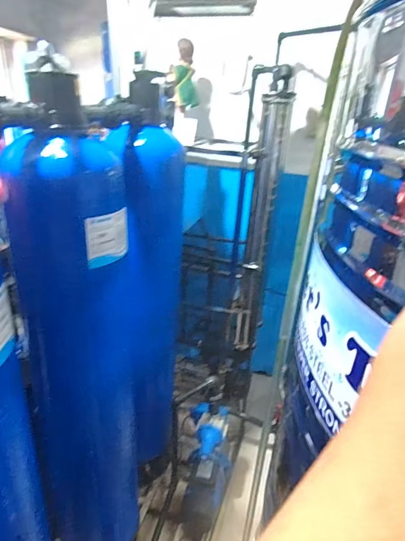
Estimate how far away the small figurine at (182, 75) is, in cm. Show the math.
Endpoints: (180, 39), (186, 110)
Real size ≈ 30.8 cm
Size in pixels = √((186 - 180)² + (110 - 39)²) = 71 px
Focal length ≈ 370 px
Distance from the camera = focal length × real size / size in pixels = 370 × 30.8 / 71 = 160.5 cm
